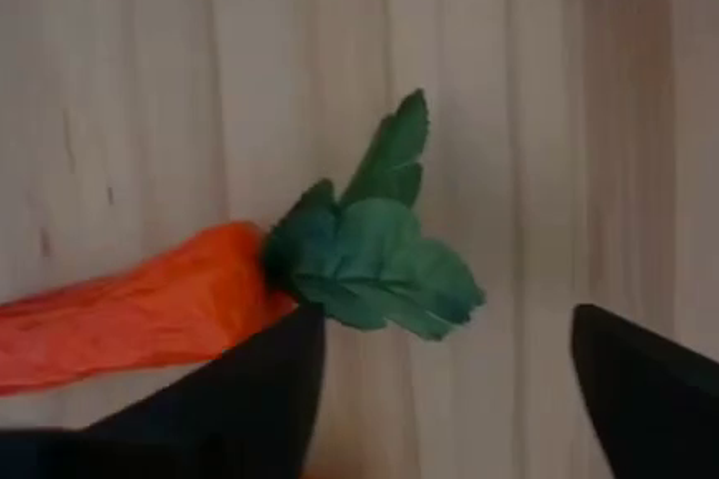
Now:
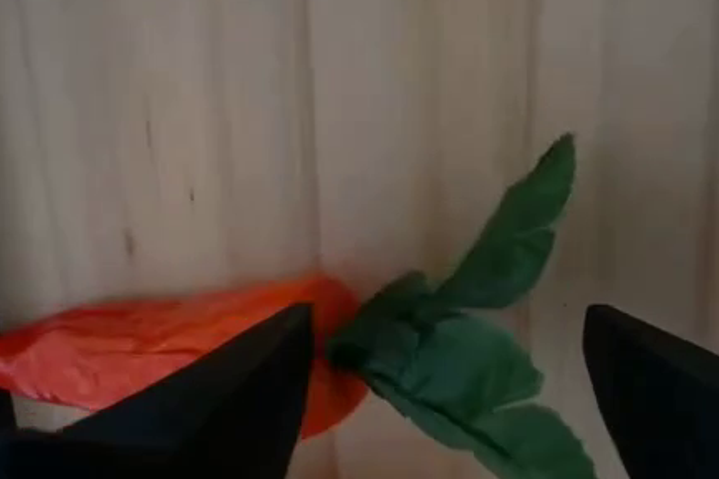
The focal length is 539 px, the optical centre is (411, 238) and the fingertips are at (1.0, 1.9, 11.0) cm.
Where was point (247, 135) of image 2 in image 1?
[163, 131]
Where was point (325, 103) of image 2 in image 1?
[230, 98]
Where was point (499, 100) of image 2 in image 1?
[366, 82]
